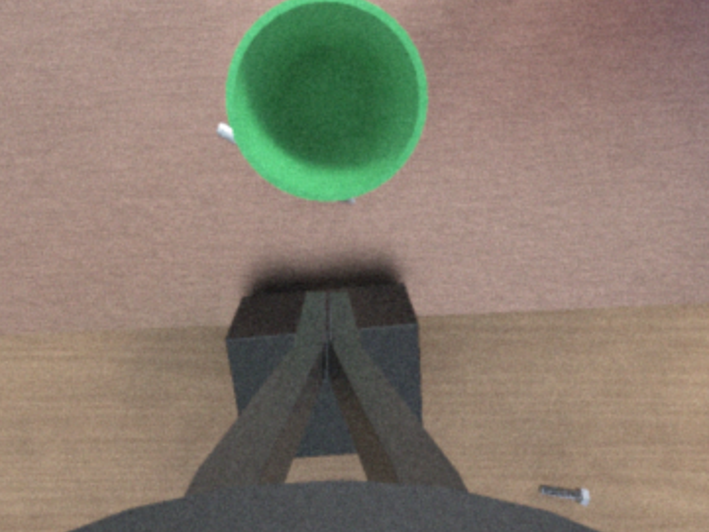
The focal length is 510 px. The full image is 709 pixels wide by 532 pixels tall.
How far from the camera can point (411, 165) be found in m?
0.270

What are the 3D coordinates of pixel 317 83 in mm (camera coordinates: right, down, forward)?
(-19, -91, 248)

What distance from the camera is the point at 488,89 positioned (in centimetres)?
25.7

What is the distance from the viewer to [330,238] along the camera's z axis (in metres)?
0.282

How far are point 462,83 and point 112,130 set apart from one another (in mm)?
181

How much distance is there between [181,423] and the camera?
0.322 metres

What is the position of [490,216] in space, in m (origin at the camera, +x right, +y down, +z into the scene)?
(0.074, -0.027, 0.282)

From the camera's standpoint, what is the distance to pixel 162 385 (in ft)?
1.024

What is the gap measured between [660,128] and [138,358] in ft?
1.044

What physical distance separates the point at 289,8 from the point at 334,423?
19.3 cm

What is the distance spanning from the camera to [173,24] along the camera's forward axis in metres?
0.239

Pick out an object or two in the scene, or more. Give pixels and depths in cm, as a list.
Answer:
- bolt (566,493): 34.6 cm
- cup (327,97): 25.1 cm
- box (275,332): 24.8 cm

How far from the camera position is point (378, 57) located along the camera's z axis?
217 mm

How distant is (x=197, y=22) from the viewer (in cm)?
23.9
